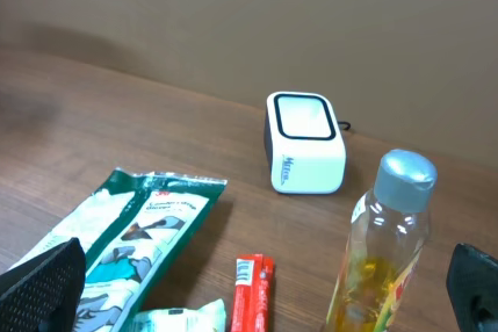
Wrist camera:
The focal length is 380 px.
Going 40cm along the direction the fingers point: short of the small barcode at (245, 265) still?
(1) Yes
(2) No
2
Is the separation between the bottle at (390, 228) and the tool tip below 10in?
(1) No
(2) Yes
2
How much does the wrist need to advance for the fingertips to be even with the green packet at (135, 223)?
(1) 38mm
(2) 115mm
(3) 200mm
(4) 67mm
3
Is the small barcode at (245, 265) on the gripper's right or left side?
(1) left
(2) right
1
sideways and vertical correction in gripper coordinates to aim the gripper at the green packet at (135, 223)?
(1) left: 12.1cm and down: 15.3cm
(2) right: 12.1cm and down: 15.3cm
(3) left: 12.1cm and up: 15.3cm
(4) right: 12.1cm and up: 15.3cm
1
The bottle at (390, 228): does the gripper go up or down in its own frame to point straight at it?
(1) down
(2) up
1
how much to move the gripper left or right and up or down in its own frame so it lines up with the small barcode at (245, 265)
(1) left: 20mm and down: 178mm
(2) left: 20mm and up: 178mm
1
